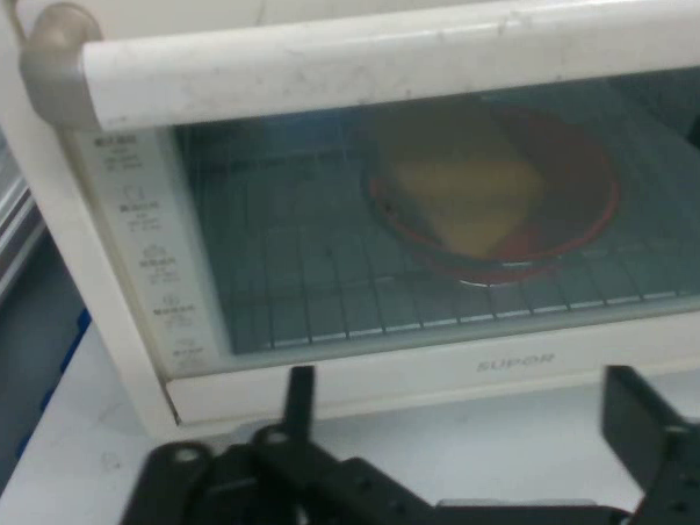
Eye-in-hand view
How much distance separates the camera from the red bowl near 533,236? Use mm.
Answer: 409
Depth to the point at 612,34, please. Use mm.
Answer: 199
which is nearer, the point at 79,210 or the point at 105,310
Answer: point at 79,210
